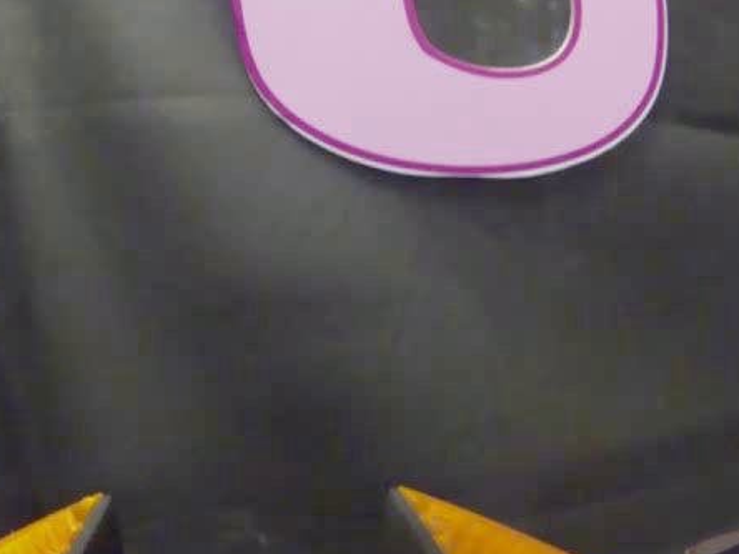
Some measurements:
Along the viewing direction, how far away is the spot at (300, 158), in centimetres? Roughly 29.6 cm.
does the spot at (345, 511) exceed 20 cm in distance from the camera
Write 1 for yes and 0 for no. 1
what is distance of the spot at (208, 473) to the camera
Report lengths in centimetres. Around 34.4 cm.
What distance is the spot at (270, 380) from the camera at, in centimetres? Depth: 33.6 cm.
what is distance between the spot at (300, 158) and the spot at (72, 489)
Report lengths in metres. Estimated: 0.297 m.
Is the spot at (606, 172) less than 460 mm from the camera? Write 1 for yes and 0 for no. 1
